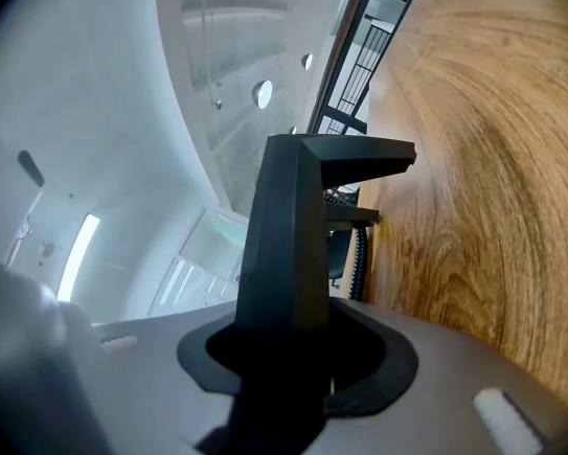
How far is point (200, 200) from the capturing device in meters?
2.654

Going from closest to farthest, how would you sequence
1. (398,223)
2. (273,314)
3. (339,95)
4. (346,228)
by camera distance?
(273,314) → (398,223) → (346,228) → (339,95)

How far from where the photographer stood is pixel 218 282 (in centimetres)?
247.7

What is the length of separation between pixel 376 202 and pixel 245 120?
438.7 cm

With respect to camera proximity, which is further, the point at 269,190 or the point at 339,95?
the point at 339,95

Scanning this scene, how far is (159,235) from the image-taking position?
2.275 metres

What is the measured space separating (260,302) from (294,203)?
0.052 metres

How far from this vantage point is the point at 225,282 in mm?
2510

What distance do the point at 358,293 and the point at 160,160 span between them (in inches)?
107.21

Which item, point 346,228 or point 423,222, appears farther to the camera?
point 346,228

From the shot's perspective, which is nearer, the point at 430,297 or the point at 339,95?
the point at 430,297

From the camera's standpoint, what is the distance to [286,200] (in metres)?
0.085

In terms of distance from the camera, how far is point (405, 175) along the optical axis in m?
0.134

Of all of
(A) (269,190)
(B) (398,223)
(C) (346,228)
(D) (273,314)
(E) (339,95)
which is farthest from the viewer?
(E) (339,95)

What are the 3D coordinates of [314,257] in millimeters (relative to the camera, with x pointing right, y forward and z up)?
(15, 76, -15)

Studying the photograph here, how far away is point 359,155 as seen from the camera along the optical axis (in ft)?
0.329

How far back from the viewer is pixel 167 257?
228.4cm

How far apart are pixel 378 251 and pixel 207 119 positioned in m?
3.286

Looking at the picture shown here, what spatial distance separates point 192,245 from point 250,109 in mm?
3494

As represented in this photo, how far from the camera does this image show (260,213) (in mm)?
84

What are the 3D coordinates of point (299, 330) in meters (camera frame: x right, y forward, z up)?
(0.006, 0.065, -0.047)

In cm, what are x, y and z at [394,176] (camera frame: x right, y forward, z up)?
(13.0, 15.5, 6.0)

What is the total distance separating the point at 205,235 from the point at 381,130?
118.40 inches
